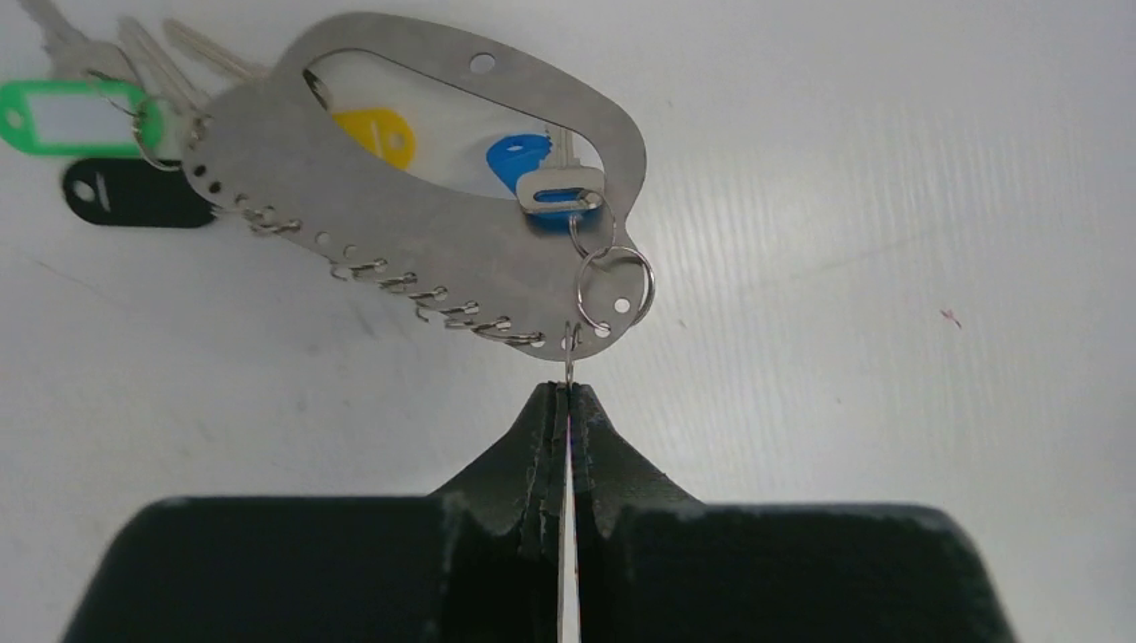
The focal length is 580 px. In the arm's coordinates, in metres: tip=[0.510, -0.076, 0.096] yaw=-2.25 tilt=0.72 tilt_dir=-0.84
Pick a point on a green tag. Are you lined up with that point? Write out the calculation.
Green tag: pixel (60, 121)
Going straight down, the gripper lands at: (545, 338)
Error right in the picture ≈ -0.162 m
Error up in the picture ≈ 0.078 m
Picture right, in the arm's axes = (cos(yaw), sin(yaw)) = (cos(-2.25), sin(-2.25)) = (-0.628, -0.778)
Picture up, in the arm's axes = (-sin(yaw), cos(yaw)) = (0.778, -0.628)
Move = error right × picture right + error up × picture up = -0.162 × (-0.628, -0.778) + 0.078 × (0.778, -0.628) = (0.162, 0.077) m
Goal = tip + move = (0.510, -0.076) + (0.162, 0.077) = (0.672, 0.001) m
Length of the move = √(0.162² + 0.077²) = 0.179 m
Lined up (within 0.02 m)? 0.179 ≥ 0.02, so no
